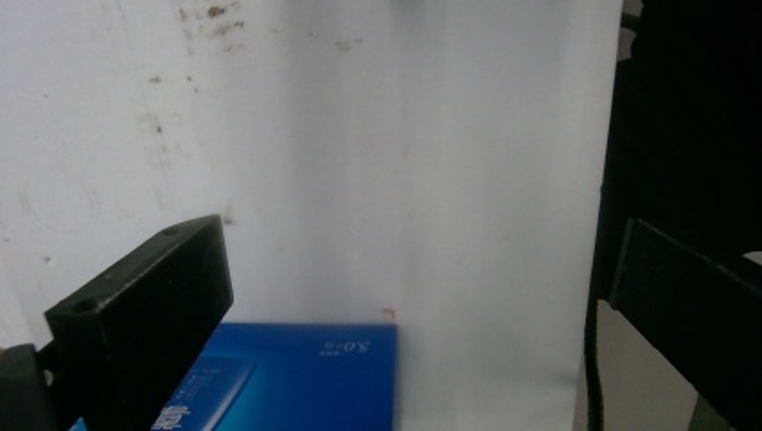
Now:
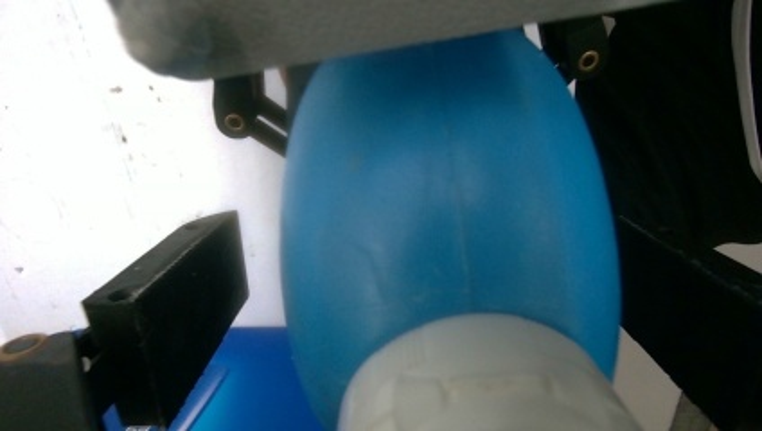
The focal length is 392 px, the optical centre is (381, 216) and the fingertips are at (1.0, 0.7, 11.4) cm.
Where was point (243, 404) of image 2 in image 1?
[272, 400]
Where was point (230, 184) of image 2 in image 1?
[264, 176]
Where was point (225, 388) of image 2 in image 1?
[253, 383]
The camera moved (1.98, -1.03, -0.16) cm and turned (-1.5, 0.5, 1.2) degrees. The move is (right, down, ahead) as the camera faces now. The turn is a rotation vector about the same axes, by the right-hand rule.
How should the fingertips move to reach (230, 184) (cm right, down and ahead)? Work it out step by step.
In image 1: (264, 176)
Lens distortion: small
Without the rotation = (264, 176) rotated by (1.5, -0.5, -1.2) degrees = (259, 168)
Parallax in x = 259 − 230 = 29 px
Pixels from centre = 259 − 381 = -122 px
Depth = (focal length × move right − pixels from centre × move ahead) ÷ parallax = (392 × 1.98 − (-122) × (-0.16)) ÷ 29 = (776.16 − 19.52) ÷ 29 = 756.64 ÷ 29 = 26.1 cm
Right of the camera = (x − centre x) × depth ÷ focal length = (230 − 381) × 26.1 ÷ 392 = -10.1 cm
Down from the camera = (y − centre y) × depth ÷ focal length = (184 − 216) × 26.1 ÷ 392 = -2.1 cm
From the fingertips = (right, down, depth) − fingertips = (-10.1, -2.1, 26.1) − (1.0, 0.7, 11.4) = (-11.1, -2.8, 14.7) cm
Between the fingers? no
